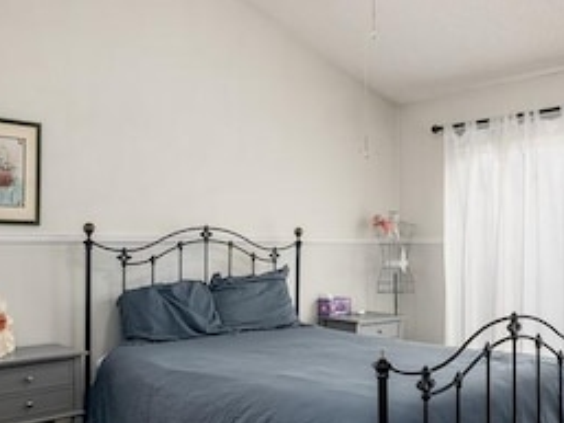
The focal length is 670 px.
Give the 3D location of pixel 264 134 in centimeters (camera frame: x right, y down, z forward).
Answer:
(-12, -53, 480)

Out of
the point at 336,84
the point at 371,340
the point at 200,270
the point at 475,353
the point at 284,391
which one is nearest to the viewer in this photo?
the point at 284,391

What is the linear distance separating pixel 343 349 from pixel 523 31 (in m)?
2.35

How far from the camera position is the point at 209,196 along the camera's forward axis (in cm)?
445

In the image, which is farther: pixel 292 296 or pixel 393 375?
pixel 292 296

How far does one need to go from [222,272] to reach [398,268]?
1.67 meters

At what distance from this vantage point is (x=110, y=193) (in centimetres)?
399

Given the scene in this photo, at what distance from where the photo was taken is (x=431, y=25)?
4.43 metres

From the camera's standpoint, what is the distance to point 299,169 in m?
4.99

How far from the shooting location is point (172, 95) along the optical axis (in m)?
4.31

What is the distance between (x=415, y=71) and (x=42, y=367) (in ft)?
11.0

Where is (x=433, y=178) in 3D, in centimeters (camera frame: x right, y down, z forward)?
(122, -25, 540)

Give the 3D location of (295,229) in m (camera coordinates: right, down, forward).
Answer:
(0.10, 0.14, 4.91)

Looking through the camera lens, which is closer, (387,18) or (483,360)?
(483,360)

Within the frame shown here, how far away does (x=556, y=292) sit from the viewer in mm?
4476

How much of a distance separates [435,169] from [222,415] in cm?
334

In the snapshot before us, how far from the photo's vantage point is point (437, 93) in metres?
5.35

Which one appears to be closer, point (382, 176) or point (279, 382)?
point (279, 382)

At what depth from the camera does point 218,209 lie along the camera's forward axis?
449 centimetres

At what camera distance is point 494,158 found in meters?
4.88

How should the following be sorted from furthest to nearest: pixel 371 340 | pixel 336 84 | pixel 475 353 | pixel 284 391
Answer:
pixel 336 84 → pixel 371 340 → pixel 475 353 → pixel 284 391

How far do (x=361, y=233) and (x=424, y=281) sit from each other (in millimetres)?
660

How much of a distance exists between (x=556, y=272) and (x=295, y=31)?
2510mm
